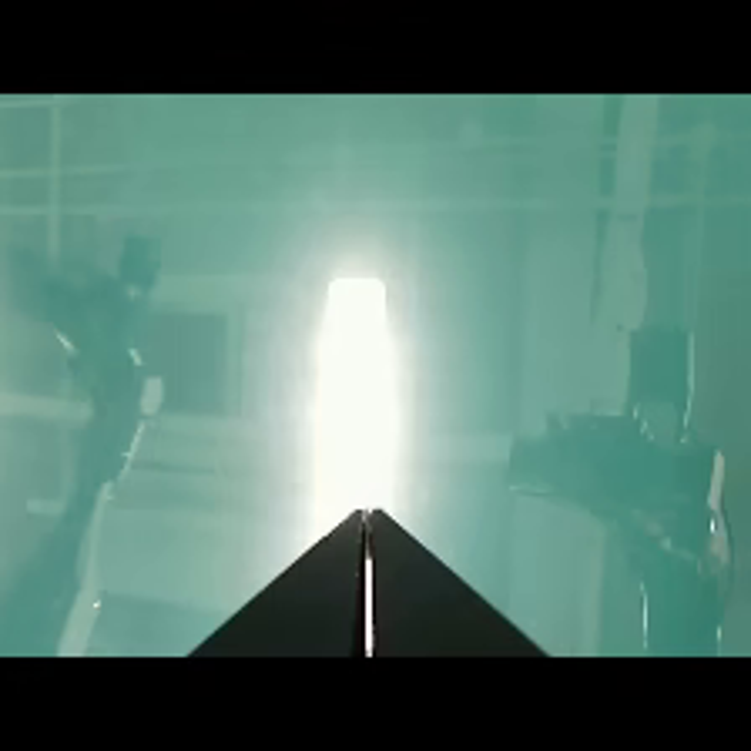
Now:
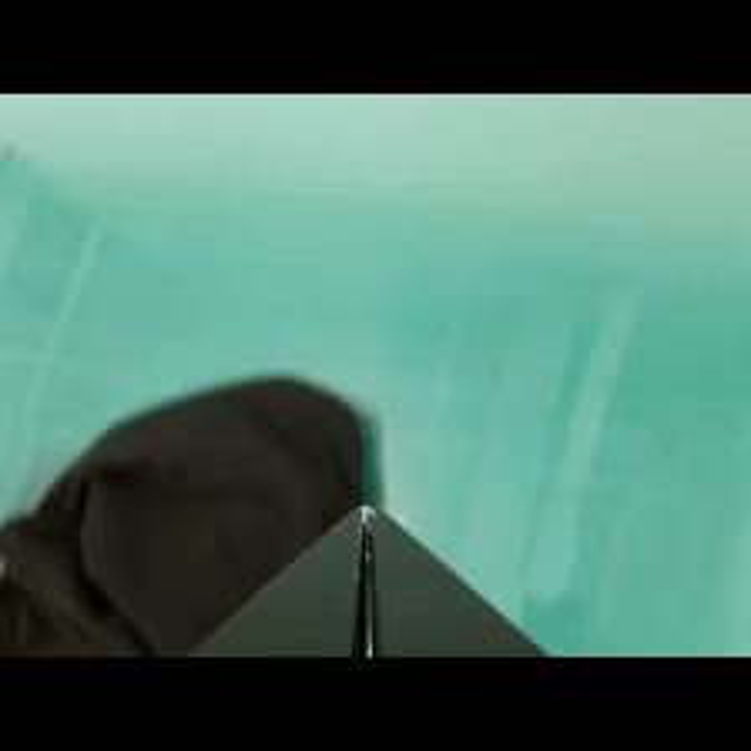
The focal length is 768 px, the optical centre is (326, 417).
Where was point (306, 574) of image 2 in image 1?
on the gripper
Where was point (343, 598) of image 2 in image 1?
on the gripper
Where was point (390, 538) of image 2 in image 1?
on the gripper
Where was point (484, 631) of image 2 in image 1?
on the gripper
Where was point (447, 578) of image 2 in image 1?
on the gripper
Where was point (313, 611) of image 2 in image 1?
on the gripper
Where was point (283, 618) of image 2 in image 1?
on the gripper
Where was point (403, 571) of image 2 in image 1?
on the gripper
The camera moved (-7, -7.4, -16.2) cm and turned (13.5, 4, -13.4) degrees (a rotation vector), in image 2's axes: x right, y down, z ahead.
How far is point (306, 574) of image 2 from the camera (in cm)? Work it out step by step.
In image 1: it moves with the camera, so can't triangulate
Depth: about 13.0 cm
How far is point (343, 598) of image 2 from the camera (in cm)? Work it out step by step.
In image 1: it moves with the camera, so can't triangulate
Depth: about 12.1 cm
